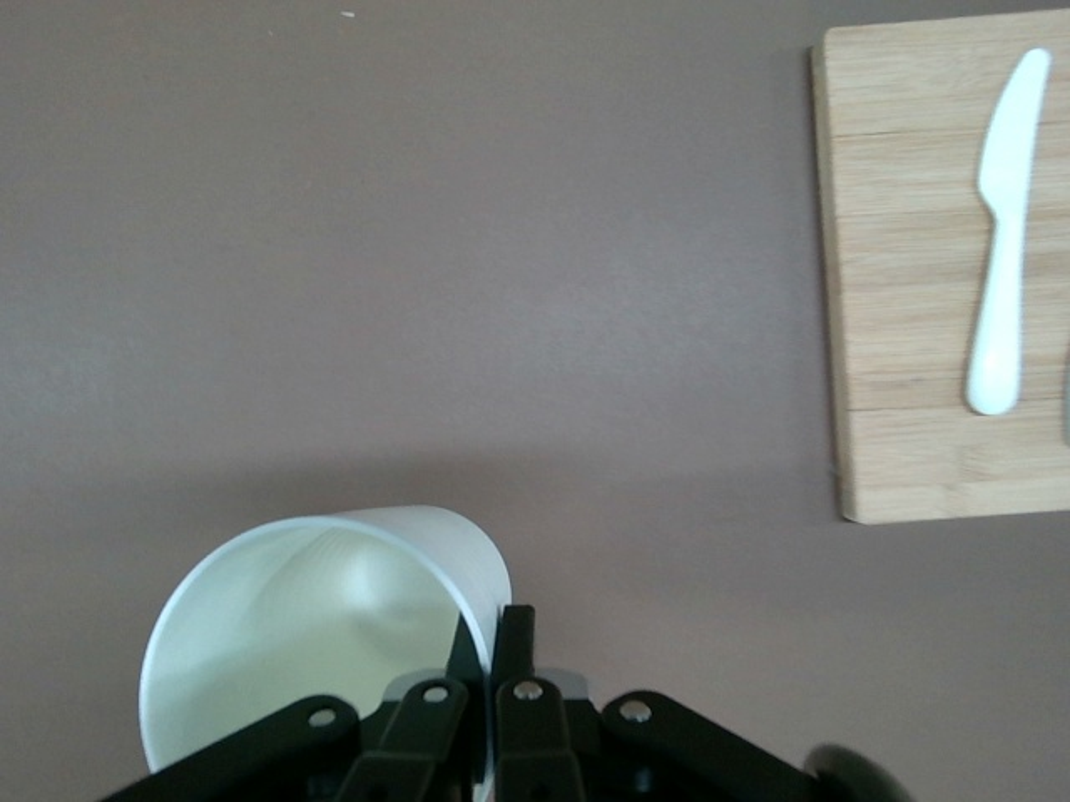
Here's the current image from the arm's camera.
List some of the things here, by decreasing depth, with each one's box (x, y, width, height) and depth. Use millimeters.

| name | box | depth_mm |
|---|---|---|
| wooden cutting board | [813, 10, 257, 513] | 305 |
| white plastic knife | [966, 48, 86, 366] | 304 |

